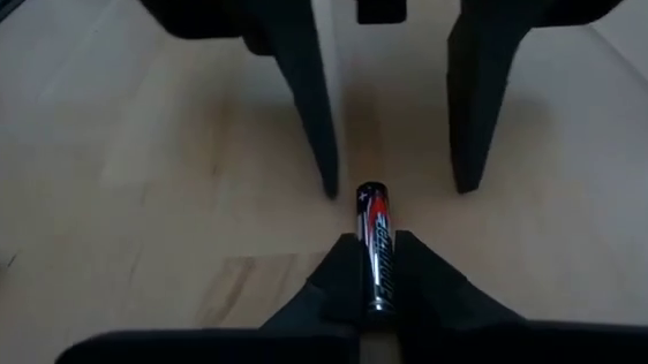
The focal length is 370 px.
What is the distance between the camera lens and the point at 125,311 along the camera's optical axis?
98 millimetres

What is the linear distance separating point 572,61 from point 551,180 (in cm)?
7.5

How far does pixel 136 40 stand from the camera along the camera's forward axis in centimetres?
18.7

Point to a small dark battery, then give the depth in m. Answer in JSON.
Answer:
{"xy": [375, 242], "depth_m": 0.101}

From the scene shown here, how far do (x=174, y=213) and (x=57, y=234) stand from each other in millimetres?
35

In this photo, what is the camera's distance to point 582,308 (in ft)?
0.302

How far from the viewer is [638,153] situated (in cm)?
12.4

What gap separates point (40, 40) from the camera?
0.191 metres

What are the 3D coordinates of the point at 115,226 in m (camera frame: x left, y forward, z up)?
(0.064, 0.116, -0.014)

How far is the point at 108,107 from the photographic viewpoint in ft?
0.506

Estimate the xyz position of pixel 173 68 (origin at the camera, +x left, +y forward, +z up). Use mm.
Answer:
(67, 170, 51)

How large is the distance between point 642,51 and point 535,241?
0.125m

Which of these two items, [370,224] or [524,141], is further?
[524,141]

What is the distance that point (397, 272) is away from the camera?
8.5 cm

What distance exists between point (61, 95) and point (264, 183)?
10.6cm

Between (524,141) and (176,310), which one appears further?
(524,141)

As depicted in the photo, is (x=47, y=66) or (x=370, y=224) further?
(x=47, y=66)

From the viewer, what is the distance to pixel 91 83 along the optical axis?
16.6 cm
